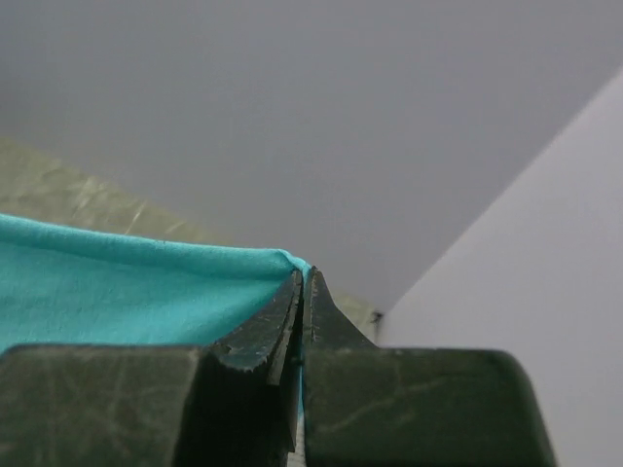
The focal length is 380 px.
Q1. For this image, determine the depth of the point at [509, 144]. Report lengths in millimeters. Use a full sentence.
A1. In this image, the depth of the point at [509, 144] is roughly 607 millimeters.

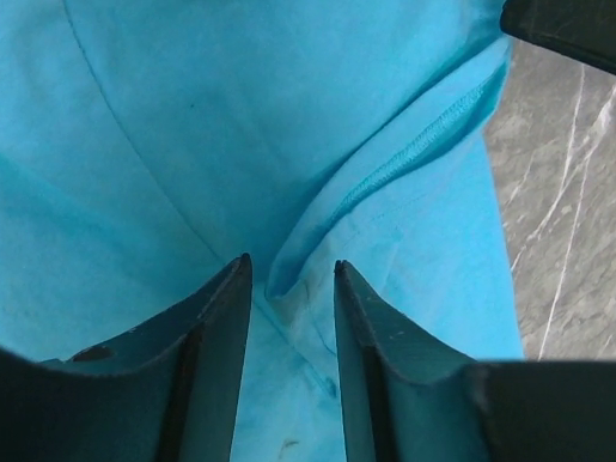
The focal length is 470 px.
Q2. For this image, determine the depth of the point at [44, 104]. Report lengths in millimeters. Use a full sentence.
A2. In this image, the depth of the point at [44, 104] is roughly 109 millimeters.

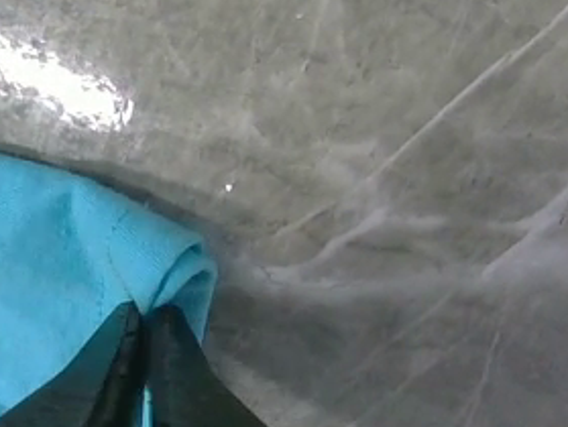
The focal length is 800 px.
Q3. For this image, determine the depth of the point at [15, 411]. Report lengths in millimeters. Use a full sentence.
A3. In this image, the depth of the point at [15, 411] is roughly 90 millimeters.

